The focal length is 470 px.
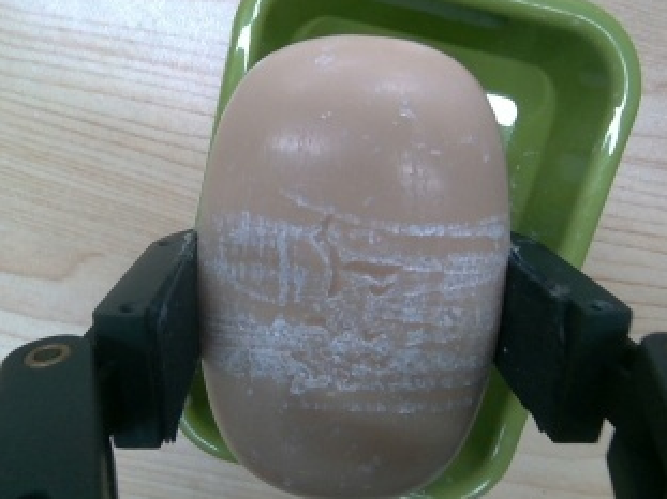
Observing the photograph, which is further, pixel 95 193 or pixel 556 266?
pixel 95 193

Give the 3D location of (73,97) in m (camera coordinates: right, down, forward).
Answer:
(-0.078, -0.046, 0.137)

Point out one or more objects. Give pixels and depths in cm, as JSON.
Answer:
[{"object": "pinkish soap bar", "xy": [354, 238], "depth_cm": 7.2}, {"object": "green soap dish", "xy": [573, 110], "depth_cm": 11.8}]

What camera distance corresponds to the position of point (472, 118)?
75mm

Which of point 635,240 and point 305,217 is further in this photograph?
point 635,240

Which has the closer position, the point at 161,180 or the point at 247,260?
the point at 247,260

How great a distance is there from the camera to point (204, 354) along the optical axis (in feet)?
0.285

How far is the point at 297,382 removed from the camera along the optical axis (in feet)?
0.256

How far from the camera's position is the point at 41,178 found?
14.1 cm

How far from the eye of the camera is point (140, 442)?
0.071 metres

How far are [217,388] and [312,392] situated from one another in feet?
0.063

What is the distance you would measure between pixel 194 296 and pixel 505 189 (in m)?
0.058

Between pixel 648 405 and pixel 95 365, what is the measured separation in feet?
0.245

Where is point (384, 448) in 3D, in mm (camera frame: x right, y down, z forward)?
(9, 34, 80)

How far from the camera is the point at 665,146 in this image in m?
0.140

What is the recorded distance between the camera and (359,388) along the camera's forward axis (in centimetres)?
7.8

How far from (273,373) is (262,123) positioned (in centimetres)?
4.1

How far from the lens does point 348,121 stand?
0.228ft
